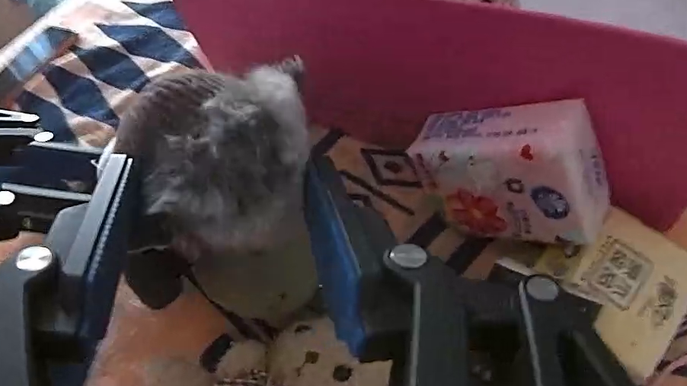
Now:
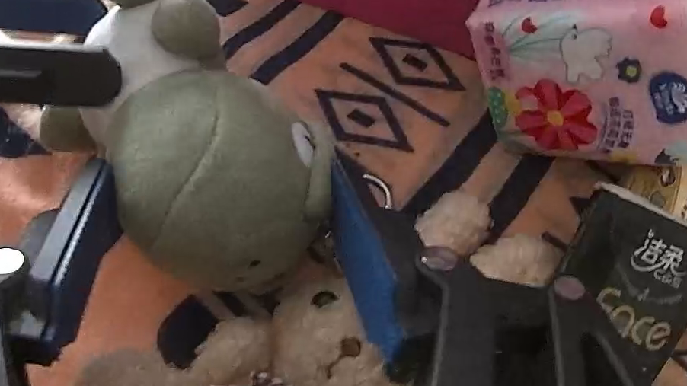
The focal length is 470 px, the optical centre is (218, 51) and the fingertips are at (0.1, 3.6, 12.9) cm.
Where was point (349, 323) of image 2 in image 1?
[314, 343]
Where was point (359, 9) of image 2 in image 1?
[354, 129]
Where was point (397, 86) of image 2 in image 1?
[378, 186]
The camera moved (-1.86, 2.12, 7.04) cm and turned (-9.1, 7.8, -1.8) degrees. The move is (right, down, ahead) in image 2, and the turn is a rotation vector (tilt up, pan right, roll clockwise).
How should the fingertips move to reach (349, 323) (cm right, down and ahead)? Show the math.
Match in image 1: (314, 343)
Lens distortion: significant, but it mostly cancels in the depth
Corrected for the turn = (314, 343) rotated by (9.1, -7.8, 1.8) degrees = (237, 246)
Parallax in x = 237 - 349 = -112 px
Pixels from centre = 237 - 218 = 19 px
Depth = (focal length · move right - pixels from centre · move ahead) / parallax = (470 · (-1.86) - 19 · 7.04) / (-112) = (-874.2 - 133.76) / (-112) = -1007.96 / (-112) = 9.0 cm
Right of the camera ≈ 3.0 cm
Down from the camera ≈ 6.2 cm
From the fingertips = (right, down, depth) - fingertips = (3.0, 6.2, 9.0) - (0.1, 3.6, 12.9) = (2.9, 2.6, -3.9) cm
Between the fingers? maybe
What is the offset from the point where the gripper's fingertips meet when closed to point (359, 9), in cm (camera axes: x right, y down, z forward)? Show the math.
Match in image 1: (354, 129)
Lens distortion: small
Corrected for the turn = (354, 129) rotated by (9.1, -7.8, 1.8) degrees = (284, 55)
Parallax in x = 284 - 359 = -75 px
Pixels from centre = 284 - 218 = 66 px
Depth = (focal length · move right - pixels from centre · move ahead) / parallax = (470 · (-1.86) - 66 · 7.04) / (-75) = (-874.2 - 464.64) / (-75) = -1338.84 / (-75) = 17.9 cm
Right of the camera ≈ 5.6 cm
Down from the camera ≈ -1.6 cm
From the fingertips = (right, down, depth) - fingertips = (5.6, -1.6, 17.9) - (0.1, 3.6, 12.9) = (5.5, -5.2, 5.0) cm
Between the fingers? no
